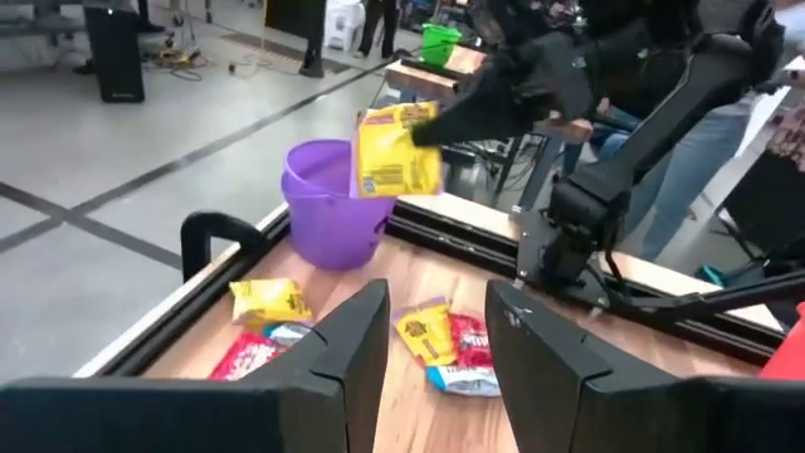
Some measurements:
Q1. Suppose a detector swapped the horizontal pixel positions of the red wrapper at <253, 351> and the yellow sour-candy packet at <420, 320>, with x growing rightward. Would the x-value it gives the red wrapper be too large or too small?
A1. too large

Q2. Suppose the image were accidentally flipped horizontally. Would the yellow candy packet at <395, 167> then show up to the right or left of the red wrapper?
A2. left

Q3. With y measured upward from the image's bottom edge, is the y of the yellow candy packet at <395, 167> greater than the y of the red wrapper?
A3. yes

